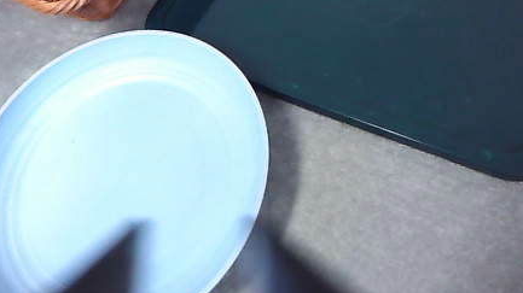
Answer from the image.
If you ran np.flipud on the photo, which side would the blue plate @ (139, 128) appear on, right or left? Left
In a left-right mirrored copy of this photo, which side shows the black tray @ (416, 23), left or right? Left
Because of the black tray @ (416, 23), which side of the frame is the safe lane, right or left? Left
